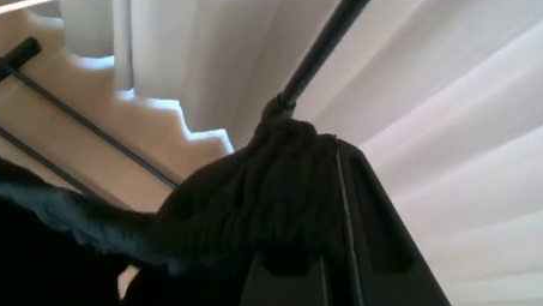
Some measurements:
sensor-to-surface at (197, 100) distance ... 1.20 m.
the surface at (60, 178) depth estimate ... 1.08 m.
depth order the surface at (170, 100) vs the surface at (158, 16) - farther ... The surface at (170, 100).
camera range to the surface at (37, 58) ... 1.18 m.
direct distance the surface at (60, 178)–the surface at (170, 100) ... 0.39 m.
measured depth of the surface at (385, 57) ... 0.68 m.
the surface at (37, 58)–the surface at (158, 16) distance ... 0.49 m.
direct distance the surface at (197, 100)–the surface at (48, 102) ... 0.42 m.
